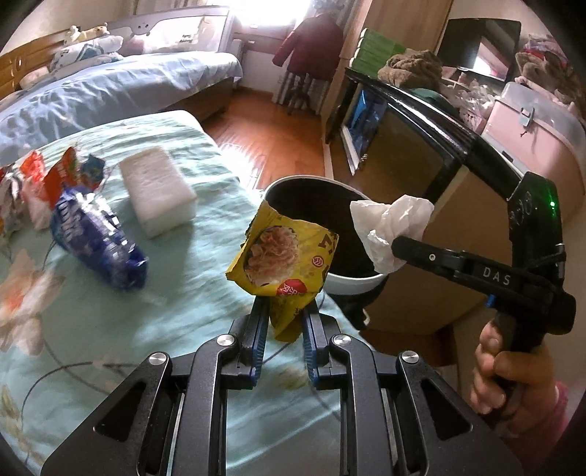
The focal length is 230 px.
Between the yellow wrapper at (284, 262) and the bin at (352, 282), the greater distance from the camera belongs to the bin.
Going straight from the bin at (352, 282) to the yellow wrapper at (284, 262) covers 14 cm.
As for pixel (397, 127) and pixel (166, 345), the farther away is pixel (397, 127).
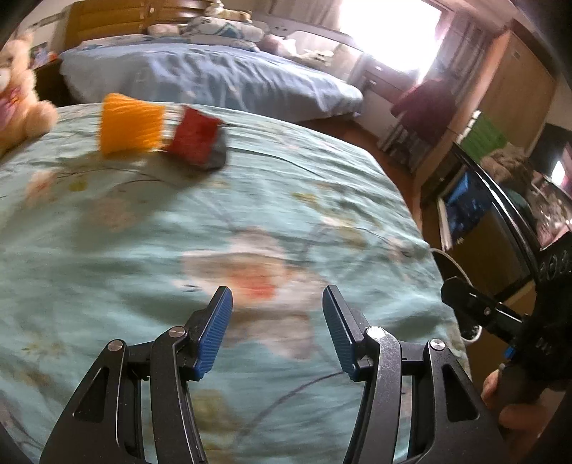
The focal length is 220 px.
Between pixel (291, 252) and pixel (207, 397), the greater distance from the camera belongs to pixel (291, 252).
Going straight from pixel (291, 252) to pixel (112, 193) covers 17 cm.
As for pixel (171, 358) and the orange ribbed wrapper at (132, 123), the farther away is the orange ribbed wrapper at (132, 123).
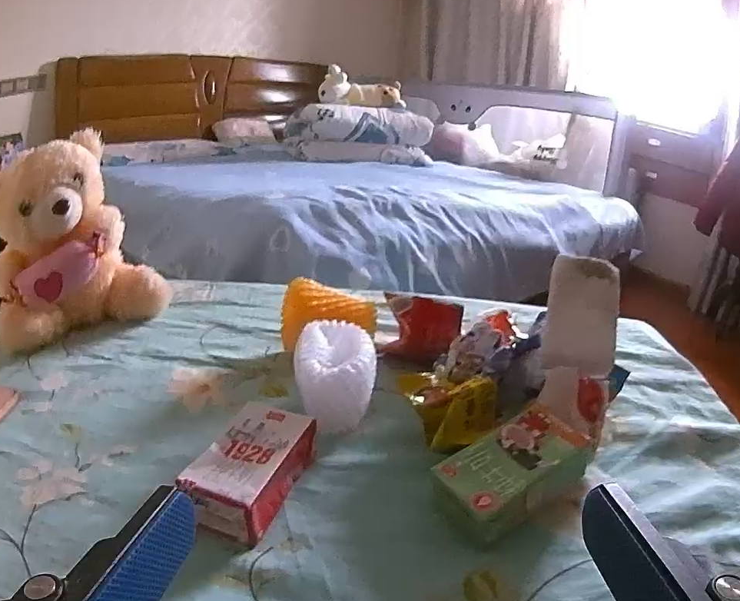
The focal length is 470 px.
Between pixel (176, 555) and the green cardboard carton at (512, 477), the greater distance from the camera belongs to the green cardboard carton at (512, 477).
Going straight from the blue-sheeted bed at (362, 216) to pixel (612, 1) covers 287 cm.
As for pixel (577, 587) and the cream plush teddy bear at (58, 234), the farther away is the cream plush teddy bear at (58, 234).
